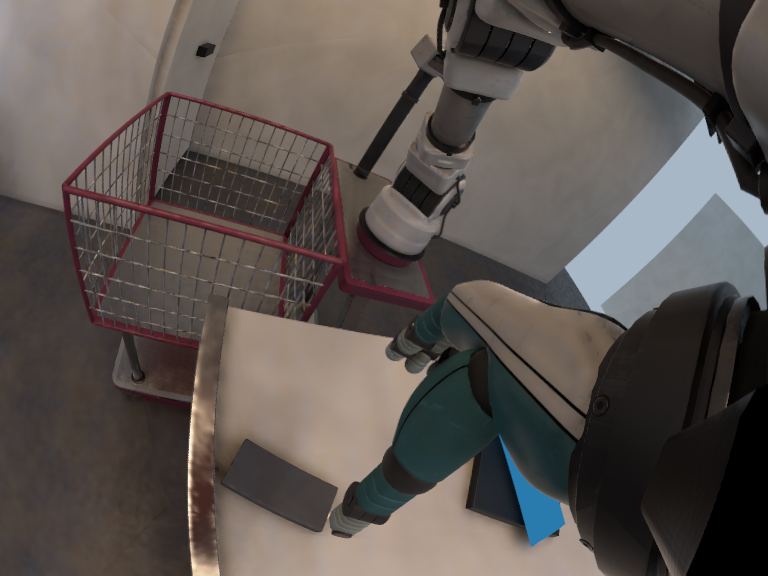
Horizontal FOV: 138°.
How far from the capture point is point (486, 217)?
2925mm

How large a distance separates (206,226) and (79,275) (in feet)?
1.118

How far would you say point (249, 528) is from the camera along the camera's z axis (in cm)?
24.8

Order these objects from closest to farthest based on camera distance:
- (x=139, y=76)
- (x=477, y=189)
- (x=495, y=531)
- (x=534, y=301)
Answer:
(x=534, y=301), (x=495, y=531), (x=139, y=76), (x=477, y=189)

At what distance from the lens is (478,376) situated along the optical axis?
83 mm

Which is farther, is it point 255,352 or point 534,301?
point 255,352

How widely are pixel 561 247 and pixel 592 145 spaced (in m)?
1.395

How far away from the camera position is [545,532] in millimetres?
379

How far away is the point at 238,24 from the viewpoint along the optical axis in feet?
4.357

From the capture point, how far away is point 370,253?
0.676m

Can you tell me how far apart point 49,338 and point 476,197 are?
3.093 m

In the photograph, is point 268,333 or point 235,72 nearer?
point 268,333

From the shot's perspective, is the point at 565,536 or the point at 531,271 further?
the point at 531,271

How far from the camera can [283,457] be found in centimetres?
32.4

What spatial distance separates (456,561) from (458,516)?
0.235 ft

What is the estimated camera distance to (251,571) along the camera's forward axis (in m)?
0.214

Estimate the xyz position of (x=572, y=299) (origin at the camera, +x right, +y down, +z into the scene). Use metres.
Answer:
(2.910, 0.178, 4.337)

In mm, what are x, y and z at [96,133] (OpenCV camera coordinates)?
(-1234, -663, 855)

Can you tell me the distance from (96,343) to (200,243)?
668 millimetres

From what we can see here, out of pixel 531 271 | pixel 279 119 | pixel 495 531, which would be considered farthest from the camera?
pixel 531 271

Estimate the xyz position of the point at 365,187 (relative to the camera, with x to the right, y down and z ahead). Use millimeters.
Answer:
(-53, -286, 877)

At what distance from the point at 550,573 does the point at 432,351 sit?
56.1 cm

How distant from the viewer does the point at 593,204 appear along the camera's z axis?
298.1cm
